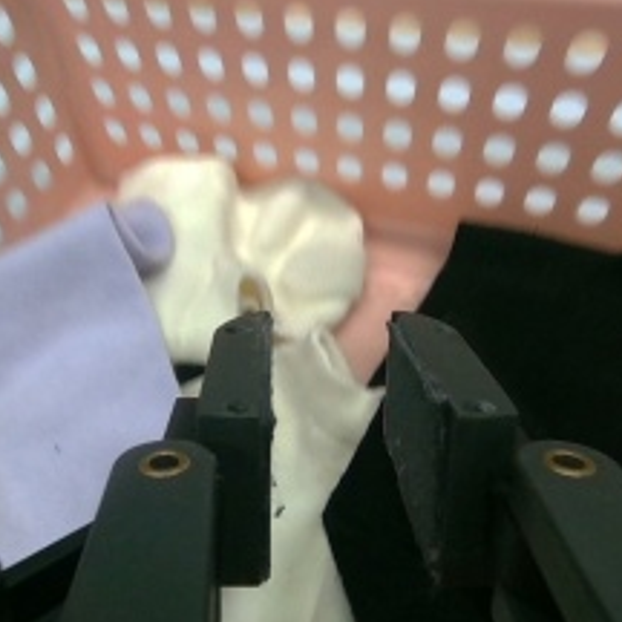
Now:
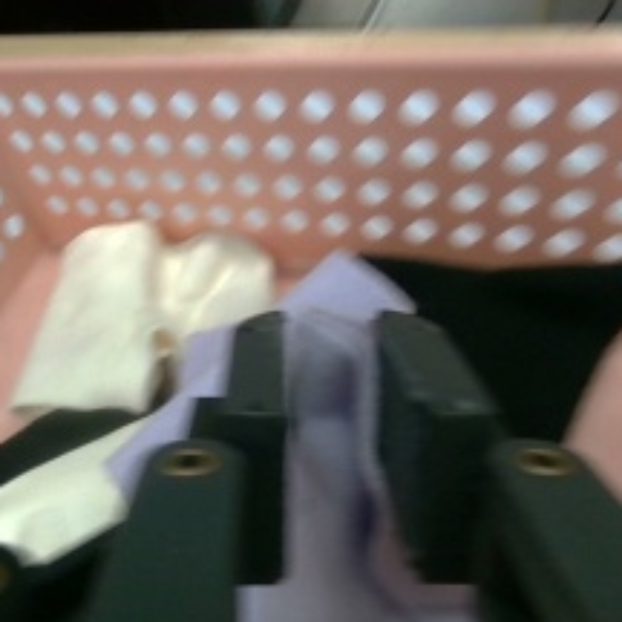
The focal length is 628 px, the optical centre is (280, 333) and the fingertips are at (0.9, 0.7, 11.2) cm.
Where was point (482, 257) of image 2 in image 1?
[606, 236]
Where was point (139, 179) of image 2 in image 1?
[220, 110]
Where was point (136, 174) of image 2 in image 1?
[218, 103]
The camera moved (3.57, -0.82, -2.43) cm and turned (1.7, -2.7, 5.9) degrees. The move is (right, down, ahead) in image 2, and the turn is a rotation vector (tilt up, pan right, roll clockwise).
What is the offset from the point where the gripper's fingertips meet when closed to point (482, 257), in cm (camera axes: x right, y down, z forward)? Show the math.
Same point in image 1: (606, 236)
Lens distortion: small
With the camera's turn undone = (606, 236) rotated by (-1.7, 2.7, -5.9) degrees = (632, 218)
Parallax in x = 632 - 482 = 150 px
Pixels from centre = 632 - 280 = 352 px
Depth = (focal length * move right - pixels from centre * move ahead) / parallax = (628 * 3.57 - 352 * (-2.43)) / 150 = (2241.96 - (-855.36)) / 150 = 3097.32 / 150 = 20.6 cm
Right of the camera = (x - centre x) * depth / focal length = (482 - 280) * 20.6 / 628 = 6.6 cm
Down from the camera = (y - centre y) * depth / focal length = (257 - 333) * 20.6 / 628 = -2.5 cm
Offset = (right, down, depth) - fingertips = (6.6, -2.5, 20.6) - (0.9, 0.7, 11.2) = (5.7, -3.2, 9.4) cm
If I closed now, would that point be between the fingertips? no
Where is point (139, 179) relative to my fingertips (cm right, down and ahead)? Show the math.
Same point in image 1: (220, 110)
Lens distortion: small
With the camera's turn undone = (220, 110) rotated by (-1.7, 2.7, -5.9) degrees = (229, 137)
Parallax in x = 229 - 139 = 90 px
Pixels from centre = 229 - 280 = -51 px
Depth = (focal length * move right - pixels from centre * move ahead) / parallax = (628 * 3.57 - (-51) * (-2.43)) / 90 = (2241.96 - 123.93) / 90 = 2118.03 / 90 = 23.5 cm
Right of the camera = (x - centre x) * depth / focal length = (139 - 280) * 23.5 / 628 = -5.3 cm
Down from the camera = (y - centre y) * depth / focal length = (179 - 333) * 23.5 / 628 = -5.8 cm
Offset = (right, down, depth) - fingertips = (-5.3, -5.8, 23.5) - (0.9, 0.7, 11.2) = (-6.2, -6.5, 12.3) cm
If I closed now, would that point be between the fingertips? no
